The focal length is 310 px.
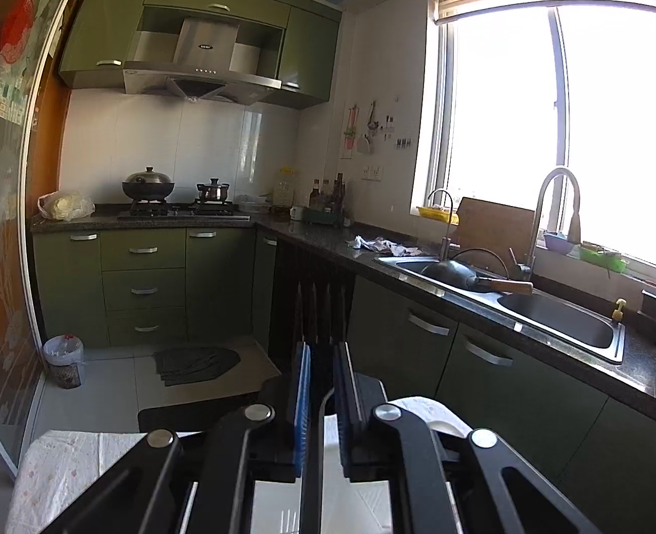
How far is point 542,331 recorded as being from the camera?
55.4 cm

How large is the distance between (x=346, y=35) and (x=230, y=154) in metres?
1.202

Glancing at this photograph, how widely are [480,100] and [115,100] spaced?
84.53 inches

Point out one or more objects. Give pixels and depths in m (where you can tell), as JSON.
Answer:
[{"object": "double sink", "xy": [514, 299], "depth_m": 0.813}, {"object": "black utensil", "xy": [312, 482]}, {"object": "bin", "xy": [64, 360], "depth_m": 1.051}]

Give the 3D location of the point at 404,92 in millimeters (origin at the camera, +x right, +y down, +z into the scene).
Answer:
(419, -950, 1477)

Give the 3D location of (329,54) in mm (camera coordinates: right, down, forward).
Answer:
(23, -1474, 1798)

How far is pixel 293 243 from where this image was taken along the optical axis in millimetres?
1324

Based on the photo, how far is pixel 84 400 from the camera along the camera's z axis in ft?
3.427

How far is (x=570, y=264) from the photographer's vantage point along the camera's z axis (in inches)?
34.41

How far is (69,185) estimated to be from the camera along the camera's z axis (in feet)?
4.721

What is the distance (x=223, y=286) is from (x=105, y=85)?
60.56 inches

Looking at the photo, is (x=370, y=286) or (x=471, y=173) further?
(x=471, y=173)

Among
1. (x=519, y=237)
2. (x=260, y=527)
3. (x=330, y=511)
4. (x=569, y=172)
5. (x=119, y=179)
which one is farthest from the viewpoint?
(x=119, y=179)

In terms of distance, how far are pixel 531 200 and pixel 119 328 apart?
6.960 feet

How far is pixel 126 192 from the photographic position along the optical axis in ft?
4.750

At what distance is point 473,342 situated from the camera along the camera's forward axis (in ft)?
2.098

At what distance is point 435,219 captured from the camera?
1.397 m

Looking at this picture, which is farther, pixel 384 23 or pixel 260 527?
pixel 384 23
